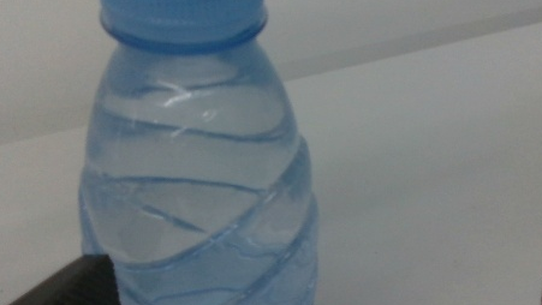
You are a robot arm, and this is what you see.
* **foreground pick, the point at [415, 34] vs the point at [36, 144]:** the point at [36, 144]
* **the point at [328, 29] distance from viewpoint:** 45 cm
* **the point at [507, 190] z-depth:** 31 cm
